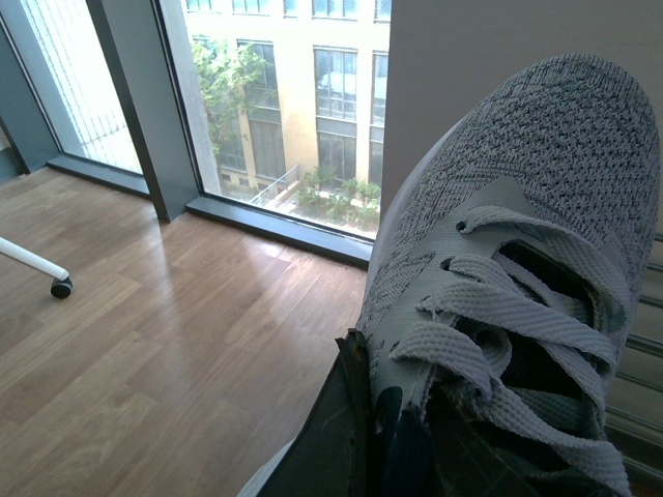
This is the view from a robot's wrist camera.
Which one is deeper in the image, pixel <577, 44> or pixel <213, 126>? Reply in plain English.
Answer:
Between pixel <213, 126> and pixel <577, 44>, the object deeper in the scene is pixel <213, 126>.
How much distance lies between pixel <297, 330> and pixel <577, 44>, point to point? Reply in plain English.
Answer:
The estimated distance from pixel <577, 44> to pixel <297, 330> is 78.5cm.
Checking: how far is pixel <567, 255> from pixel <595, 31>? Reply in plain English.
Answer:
Between pixel <567, 255> and pixel <595, 31>, the distance is 40.4cm.
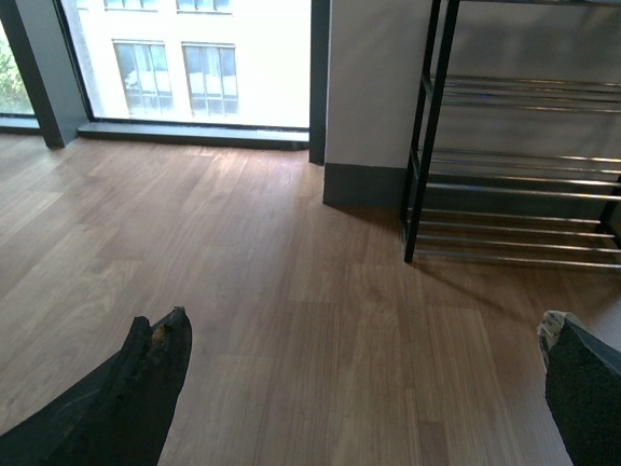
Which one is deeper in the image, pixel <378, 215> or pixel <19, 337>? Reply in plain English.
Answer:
Between pixel <19, 337> and pixel <378, 215>, the object deeper in the scene is pixel <378, 215>.
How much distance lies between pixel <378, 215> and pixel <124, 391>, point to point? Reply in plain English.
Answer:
The estimated distance from pixel <124, 391> to pixel <378, 215> is 101.7cm.
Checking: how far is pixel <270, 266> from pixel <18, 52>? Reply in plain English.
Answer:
Between pixel <270, 266> and pixel <18, 52>, the distance is 108.1cm.
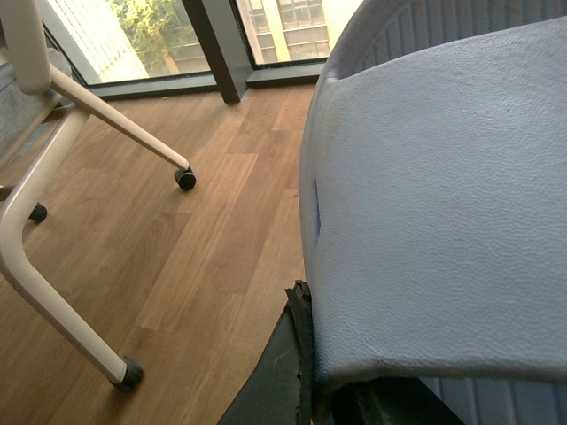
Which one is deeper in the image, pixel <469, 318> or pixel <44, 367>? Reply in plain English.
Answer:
Between pixel <44, 367> and pixel <469, 318>, the object deeper in the scene is pixel <44, 367>.
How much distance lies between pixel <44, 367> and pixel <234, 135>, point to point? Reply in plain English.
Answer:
The estimated distance from pixel <234, 135> to pixel <44, 367> is 74.6cm.
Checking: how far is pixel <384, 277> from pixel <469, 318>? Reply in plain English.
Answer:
Between pixel <384, 277> and pixel <469, 318>, the distance is 1.5cm.
